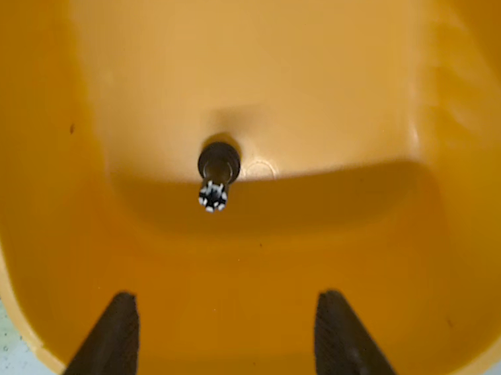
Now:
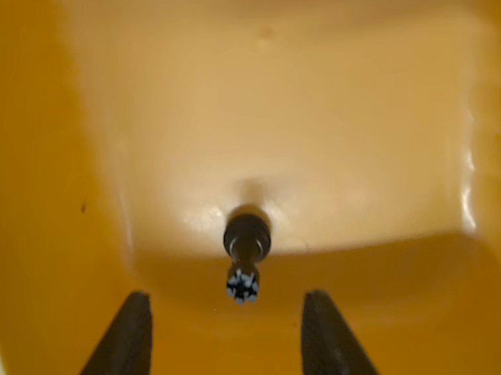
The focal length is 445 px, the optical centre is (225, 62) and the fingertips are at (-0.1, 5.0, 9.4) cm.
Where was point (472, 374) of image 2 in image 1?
[413, 277]
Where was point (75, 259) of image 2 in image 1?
[64, 170]
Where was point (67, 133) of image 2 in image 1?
[61, 61]
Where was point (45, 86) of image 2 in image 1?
[42, 13]
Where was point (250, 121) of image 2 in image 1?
[224, 56]
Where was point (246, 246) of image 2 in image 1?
[217, 167]
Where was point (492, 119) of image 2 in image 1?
[433, 56]
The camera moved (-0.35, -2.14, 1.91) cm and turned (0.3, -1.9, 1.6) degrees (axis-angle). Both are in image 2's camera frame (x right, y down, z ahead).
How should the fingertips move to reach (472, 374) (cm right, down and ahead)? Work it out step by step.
In image 1: (413, 277)
Lens distortion: small
Corrected for the turn = (413, 277) rotated by (-0.3, 1.9, -1.6) degrees = (437, 277)
Disparity in y = 277 - 374 = -97 px
Pixels from centre = 277 - 62 = 215 px
Depth = (focal length * move down - pixels from centre * move ahead) / disparity = (445 * (-2.14) - 215 * 1.91) / (-97) = (-952.3 - 410.65) / (-97) = -1362.95 / (-97) = 14.1 cm
Right of the camera ≈ 7.9 cm
Down from the camera ≈ 9.3 cm
Offset = (right, down, depth) - fingertips = (7.9, 9.3, 14.1) - (-0.1, 5.0, 9.4) = (8.0, 4.3, 4.7) cm
Between the fingers? no
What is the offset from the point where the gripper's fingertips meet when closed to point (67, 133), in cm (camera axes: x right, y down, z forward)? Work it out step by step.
In image 1: (61, 61)
Lens distortion: small
Corrected for the turn = (61, 61) rotated by (-0.3, 1.9, -1.6) degrees = (78, 68)
Disparity in y = 68 - 133 = -65 px
Pixels from centre = 68 - 62 = 6 px
Depth = (focal length * move down - pixels from centre * move ahead) / disparity = (445 * (-2.14) - 6 * 1.91) / (-65) = (-952.3 - 11.46) / (-65) = -963.76 / (-65) = 14.8 cm
Right of the camera ≈ -5.3 cm
Down from the camera ≈ 2.2 cm
Offset = (right, down, depth) - fingertips = (-5.3, 2.2, 14.8) - (-0.1, 5.0, 9.4) = (-5.2, -2.8, 5.4) cm
Between the fingers? no
